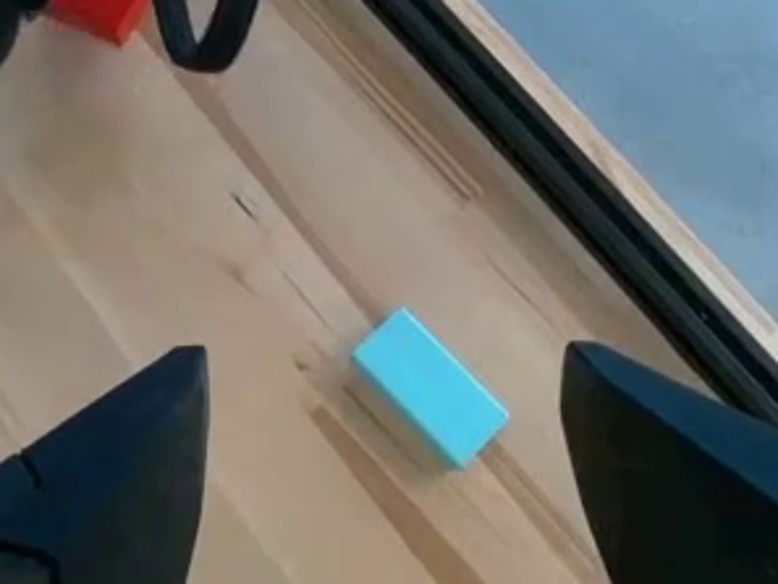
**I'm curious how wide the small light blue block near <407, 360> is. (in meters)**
0.03 m, roughly.

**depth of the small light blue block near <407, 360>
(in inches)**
Somewhere near 13 in.

